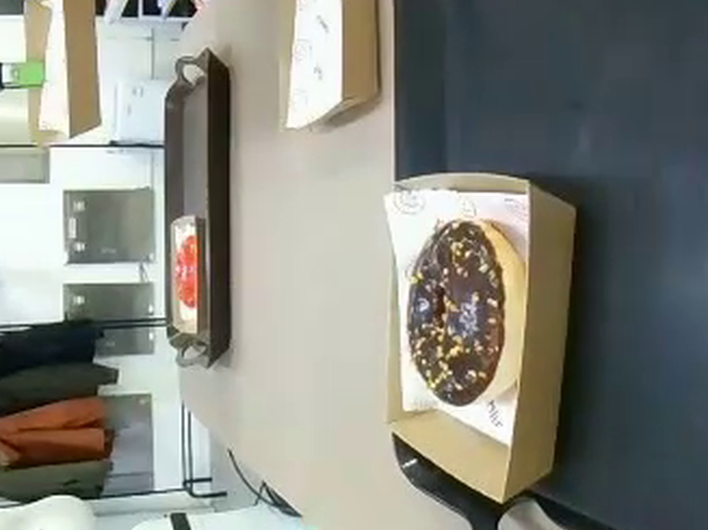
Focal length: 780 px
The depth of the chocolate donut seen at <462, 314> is 38.3 cm.
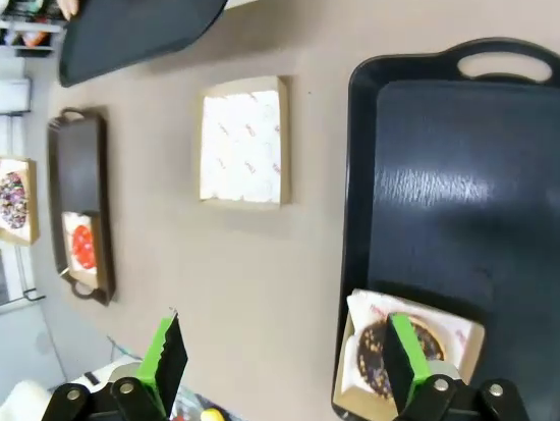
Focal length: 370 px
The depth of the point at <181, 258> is 54.0 cm.
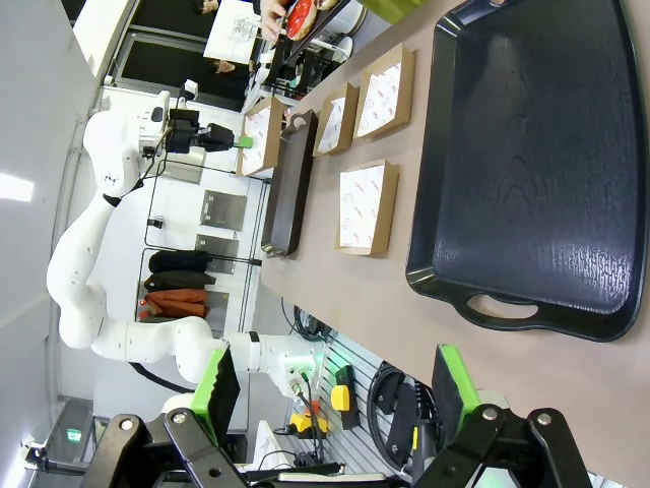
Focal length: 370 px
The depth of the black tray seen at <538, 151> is 30.8 cm.
